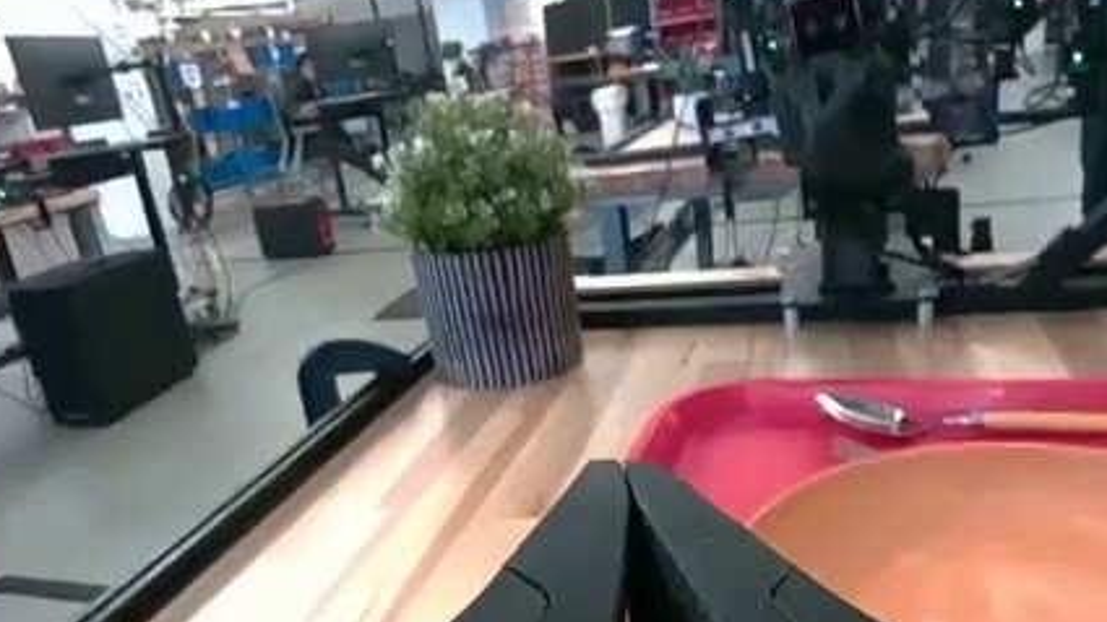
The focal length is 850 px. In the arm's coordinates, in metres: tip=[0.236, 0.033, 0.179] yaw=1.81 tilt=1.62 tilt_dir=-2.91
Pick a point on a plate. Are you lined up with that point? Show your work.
Plate: pixel (1069, 568)
Spot straight below the gripper: below the picture
Gap right in the picture ≈ 0.196 m
Gap up in the picture ≈ 0.235 m
Picture right, in the arm's axes = (cos(yaw), sin(yaw)) = (cos(1.81), sin(1.81)) = (-0.237, 0.972)
Picture up, in the arm's axes = (-sin(yaw), cos(yaw)) = (-0.972, -0.237)
Move = gap right · picture right + gap up · picture up = 0.196 · (-0.237, 0.972) + 0.235 · (-0.972, -0.237) = (-0.275, 0.135) m
Target = tip + move = (0.236, 0.033) + (-0.275, 0.135) = (-0.039, 0.168) m
Length of the move = √((-0.275)² + 0.135²) = 0.306 m
Lined up (within 0.02 m)? 0.306 ≥ 0.02, so no
